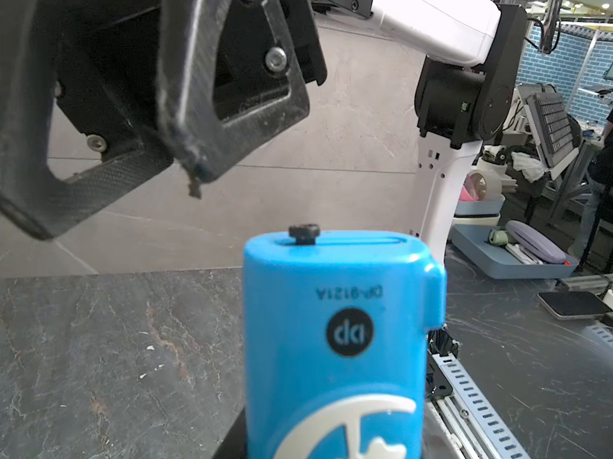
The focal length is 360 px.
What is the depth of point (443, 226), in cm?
45.0
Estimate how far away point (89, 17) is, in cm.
11.1
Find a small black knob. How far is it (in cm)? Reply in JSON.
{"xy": [302, 234], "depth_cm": 6.5}
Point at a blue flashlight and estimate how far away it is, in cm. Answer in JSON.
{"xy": [333, 359], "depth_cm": 5.8}
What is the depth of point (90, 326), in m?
0.537
